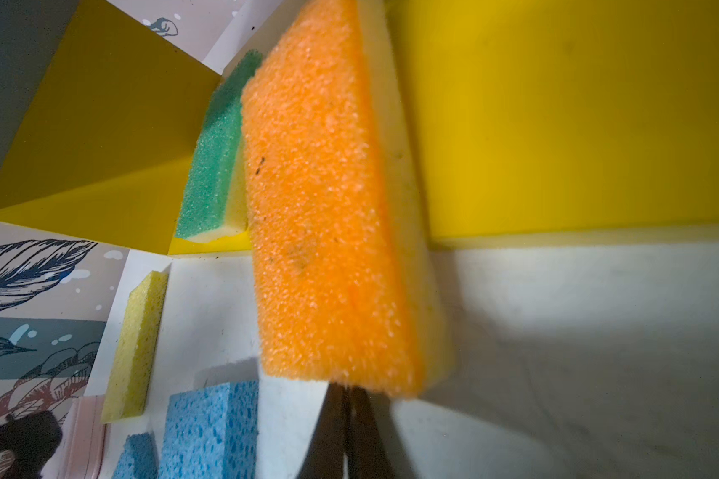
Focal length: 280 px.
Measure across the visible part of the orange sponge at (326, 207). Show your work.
Real size: about 11.9 cm
Edges: (291, 25), (362, 386)
Apparent size = sqrt((362 - 291)^2 + (386 - 25)^2) = 368 px
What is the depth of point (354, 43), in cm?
8.6
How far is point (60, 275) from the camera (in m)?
0.49
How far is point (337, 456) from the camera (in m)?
0.06
